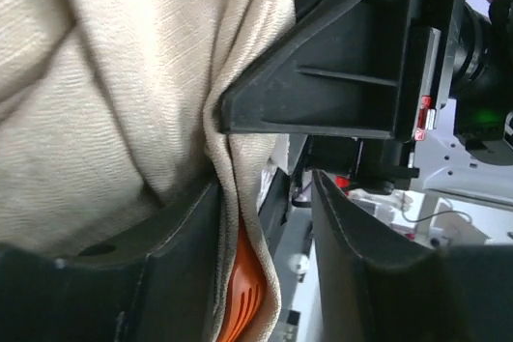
Operator: Could you estimate how far the cloth at (123, 5) is from the fingertips of the gripper?
[1] 8 cm [2] 14 cm
Robot: [1]
